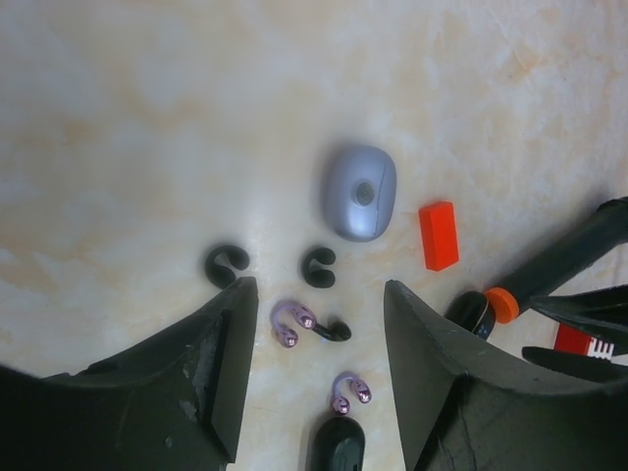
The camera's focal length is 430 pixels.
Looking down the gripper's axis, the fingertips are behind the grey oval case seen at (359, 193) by 0.110 m.
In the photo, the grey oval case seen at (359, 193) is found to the right of the gripper.
